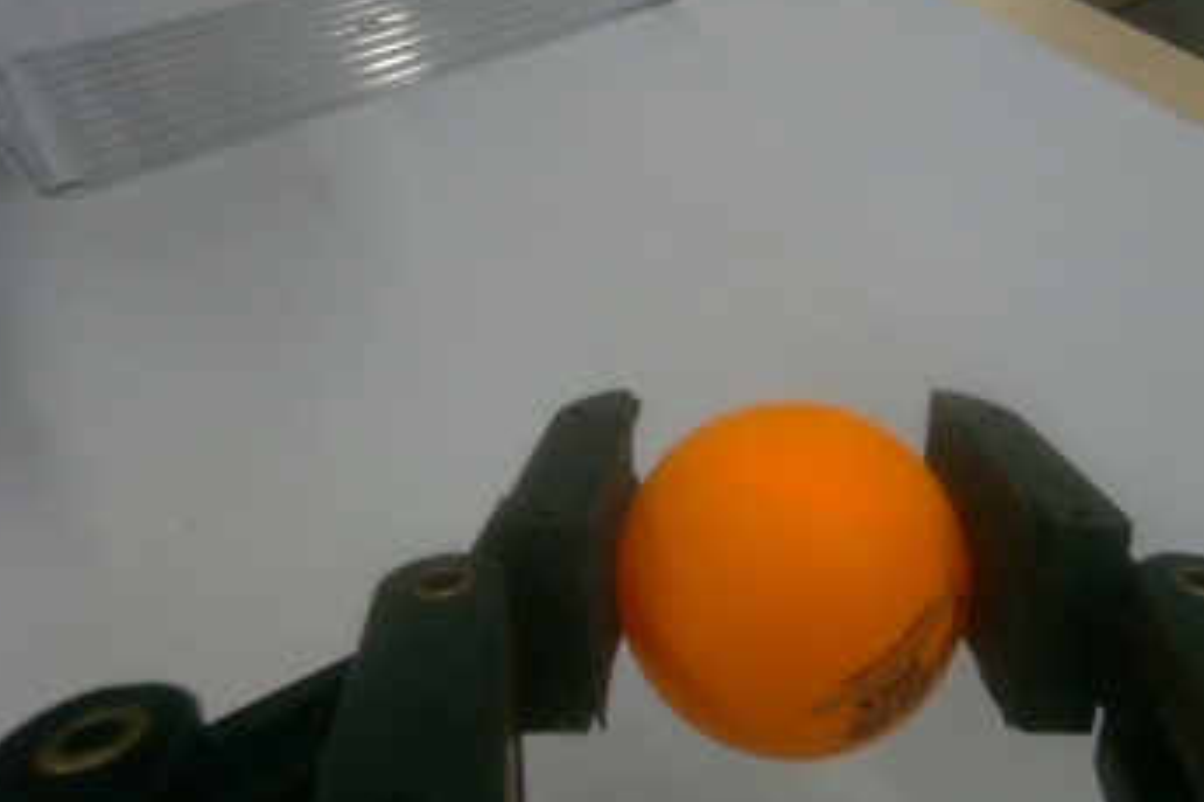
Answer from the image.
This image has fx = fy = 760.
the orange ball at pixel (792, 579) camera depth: 0.070 meters.
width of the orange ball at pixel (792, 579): 0.036 meters.
